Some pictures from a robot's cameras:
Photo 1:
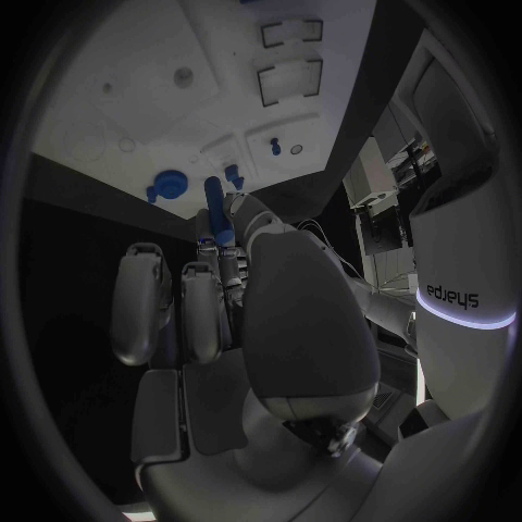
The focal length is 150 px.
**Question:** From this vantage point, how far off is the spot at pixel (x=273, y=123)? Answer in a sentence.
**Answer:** Seen from the camera, the spot at pixel (x=273, y=123) lies at a depth of 172 millimeters.

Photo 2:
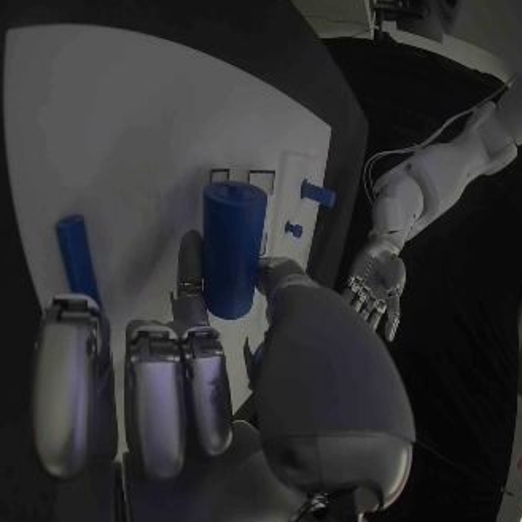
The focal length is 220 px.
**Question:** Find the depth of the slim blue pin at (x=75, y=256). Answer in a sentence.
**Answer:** Relative to the camera, the slim blue pin at (x=75, y=256) sits at a depth of 75 millimeters.

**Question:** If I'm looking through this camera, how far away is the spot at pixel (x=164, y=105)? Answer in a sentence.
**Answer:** The spot at pixel (x=164, y=105) has a depth from the camera of 111 millimeters.

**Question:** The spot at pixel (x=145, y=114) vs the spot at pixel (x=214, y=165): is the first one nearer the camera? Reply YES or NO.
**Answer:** YES.

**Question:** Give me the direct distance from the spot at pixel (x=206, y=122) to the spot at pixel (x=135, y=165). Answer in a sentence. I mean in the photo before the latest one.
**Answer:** Between the spot at pixel (x=206, y=122) and the spot at pixel (x=135, y=165), the distance is 117 millimeters.

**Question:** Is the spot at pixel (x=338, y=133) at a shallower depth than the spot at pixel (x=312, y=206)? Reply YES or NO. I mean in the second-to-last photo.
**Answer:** YES.

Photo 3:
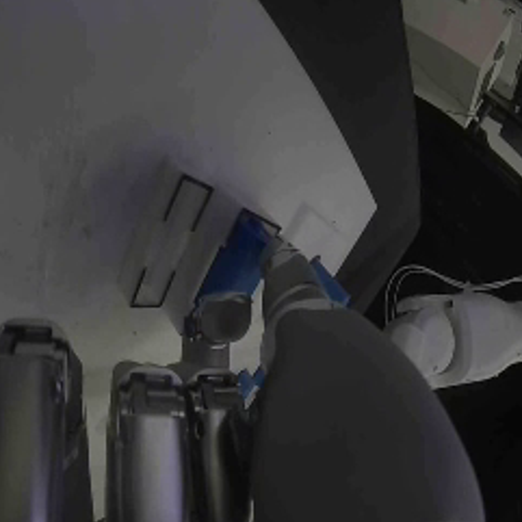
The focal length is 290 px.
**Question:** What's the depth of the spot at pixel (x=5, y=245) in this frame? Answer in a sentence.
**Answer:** The range from the camera to the spot at pixel (x=5, y=245) is 80 millimeters.

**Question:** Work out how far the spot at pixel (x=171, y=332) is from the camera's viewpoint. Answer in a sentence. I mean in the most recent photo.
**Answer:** The camera's distance to the spot at pixel (x=171, y=332) comes out to 180 millimeters.

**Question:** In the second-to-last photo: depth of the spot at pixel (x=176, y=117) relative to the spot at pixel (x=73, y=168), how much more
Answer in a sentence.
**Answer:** From the camera, the spot at pixel (x=176, y=117) is more distant than the spot at pixel (x=73, y=168) by 43 millimeters.

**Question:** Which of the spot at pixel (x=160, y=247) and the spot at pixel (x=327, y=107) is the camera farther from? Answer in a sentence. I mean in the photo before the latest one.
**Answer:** Of the spot at pixel (x=160, y=247) and the spot at pixel (x=327, y=107), the more remote from the camera is the spot at pixel (x=327, y=107).

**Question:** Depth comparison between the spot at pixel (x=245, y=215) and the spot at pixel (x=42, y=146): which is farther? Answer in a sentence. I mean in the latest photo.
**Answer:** Comparing the spot at pixel (x=42, y=146) and the spot at pixel (x=245, y=215), the more distant object is the spot at pixel (x=245, y=215).

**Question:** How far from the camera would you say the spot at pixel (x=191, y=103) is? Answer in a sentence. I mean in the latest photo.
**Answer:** The distance from the camera to the spot at pixel (x=191, y=103) is 115 millimeters.

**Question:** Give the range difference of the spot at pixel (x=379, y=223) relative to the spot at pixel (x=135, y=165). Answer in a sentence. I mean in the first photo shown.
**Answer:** Subtracting the depth of the spot at pixel (x=135, y=165) from that of the spot at pixel (x=379, y=223) gives 1173 millimeters.

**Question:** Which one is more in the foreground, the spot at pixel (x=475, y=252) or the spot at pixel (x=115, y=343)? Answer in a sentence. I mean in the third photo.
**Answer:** Measured from the camera, the closer of the spot at pixel (x=475, y=252) and the spot at pixel (x=115, y=343) is the spot at pixel (x=115, y=343).

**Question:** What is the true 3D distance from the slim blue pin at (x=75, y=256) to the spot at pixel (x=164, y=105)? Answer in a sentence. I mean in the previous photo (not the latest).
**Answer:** Measured point to point, the slim blue pin at (x=75, y=256) and the spot at pixel (x=164, y=105) are 87 millimeters apart.

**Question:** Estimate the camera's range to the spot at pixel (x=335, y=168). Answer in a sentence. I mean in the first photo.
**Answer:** The spot at pixel (x=335, y=168) sits 316 millimeters from the camera.

